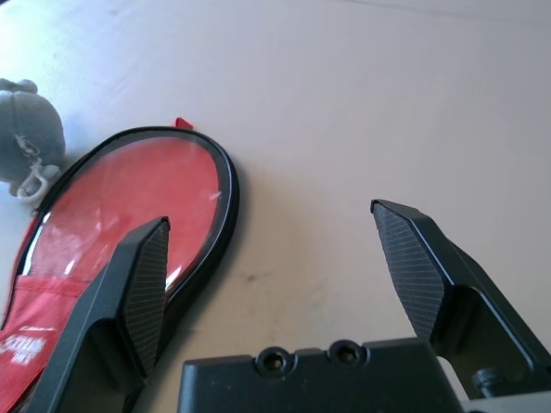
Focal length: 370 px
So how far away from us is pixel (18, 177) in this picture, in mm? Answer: 312 millimetres
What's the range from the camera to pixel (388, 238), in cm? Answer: 12.3 centimetres
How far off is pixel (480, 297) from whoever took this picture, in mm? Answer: 81 millimetres
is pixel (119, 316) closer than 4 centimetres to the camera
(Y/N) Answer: N
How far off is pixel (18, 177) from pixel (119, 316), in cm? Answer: 30.4 centimetres
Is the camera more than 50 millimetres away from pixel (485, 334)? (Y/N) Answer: Y
